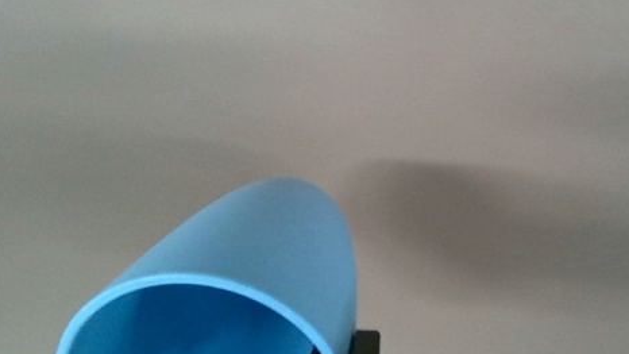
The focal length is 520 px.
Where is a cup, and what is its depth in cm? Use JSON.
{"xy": [222, 315], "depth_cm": 18.8}
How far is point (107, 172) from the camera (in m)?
0.357
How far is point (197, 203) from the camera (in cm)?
35.1
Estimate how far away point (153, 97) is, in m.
0.331
